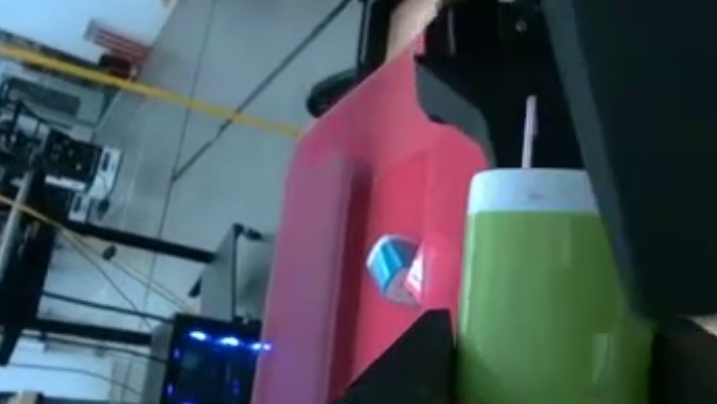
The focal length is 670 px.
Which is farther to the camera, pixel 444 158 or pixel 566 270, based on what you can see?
pixel 444 158

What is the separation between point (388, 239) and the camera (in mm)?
414

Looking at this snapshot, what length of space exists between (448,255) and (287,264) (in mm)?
189

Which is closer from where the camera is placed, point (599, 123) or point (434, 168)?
point (599, 123)

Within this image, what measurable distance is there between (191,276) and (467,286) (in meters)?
3.713

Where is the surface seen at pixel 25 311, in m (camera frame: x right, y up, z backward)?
(-1.277, -0.433, -2.885)

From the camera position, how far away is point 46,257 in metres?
2.989

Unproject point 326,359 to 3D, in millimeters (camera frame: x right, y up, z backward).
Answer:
(-20, -107, -464)

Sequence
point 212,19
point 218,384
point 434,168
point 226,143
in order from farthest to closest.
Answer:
point 212,19 → point 226,143 → point 218,384 → point 434,168

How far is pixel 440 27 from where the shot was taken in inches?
6.28

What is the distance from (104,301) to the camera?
3397 millimetres

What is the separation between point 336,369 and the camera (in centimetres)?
46.5

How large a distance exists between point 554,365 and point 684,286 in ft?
0.081

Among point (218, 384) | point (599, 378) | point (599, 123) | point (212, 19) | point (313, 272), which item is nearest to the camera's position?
point (599, 123)

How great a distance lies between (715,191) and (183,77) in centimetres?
588.2

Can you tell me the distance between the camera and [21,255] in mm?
2946

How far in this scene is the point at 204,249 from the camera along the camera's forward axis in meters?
3.930

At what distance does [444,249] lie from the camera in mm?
312

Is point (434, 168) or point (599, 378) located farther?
point (434, 168)

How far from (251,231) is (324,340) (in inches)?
118.32

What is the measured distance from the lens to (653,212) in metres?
0.063

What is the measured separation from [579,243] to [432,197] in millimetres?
233

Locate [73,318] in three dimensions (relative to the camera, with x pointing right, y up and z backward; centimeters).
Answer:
(-118.1, -49.4, -308.6)
